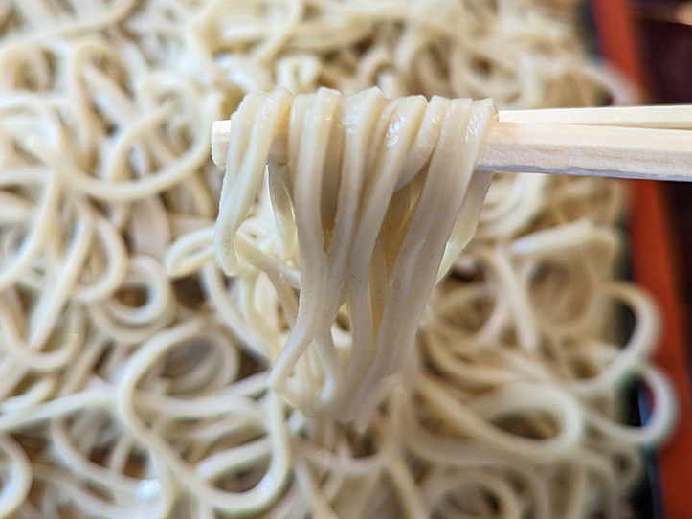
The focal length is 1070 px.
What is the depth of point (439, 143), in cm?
15.8
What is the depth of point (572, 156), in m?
0.152
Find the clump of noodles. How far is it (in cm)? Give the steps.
Position in the image: (352, 229)
Opposite edges: (315, 416), (375, 88)
Apparent span = √((375 - 315)² + (416 - 88)²) = 333 px
Real span ≈ 5.2 cm
Distance from the camera = focal length · real span / apparent span = 1070 · 5.2 / 333 = 16.7 cm
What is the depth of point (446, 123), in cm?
15.8
